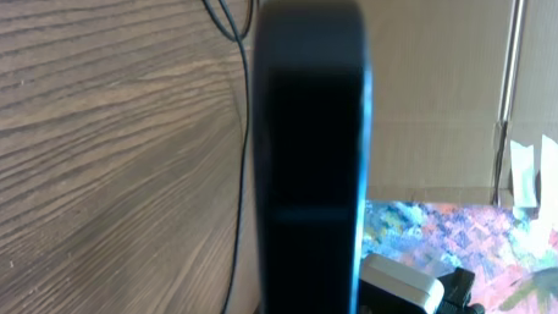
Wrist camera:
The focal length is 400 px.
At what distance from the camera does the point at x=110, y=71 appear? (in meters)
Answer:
~0.265 m.
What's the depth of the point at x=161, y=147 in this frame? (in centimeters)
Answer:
~32.2 cm.
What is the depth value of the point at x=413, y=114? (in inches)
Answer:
~37.1 in.
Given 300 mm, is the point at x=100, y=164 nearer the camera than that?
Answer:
Yes.
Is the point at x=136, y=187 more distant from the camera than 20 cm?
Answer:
Yes.
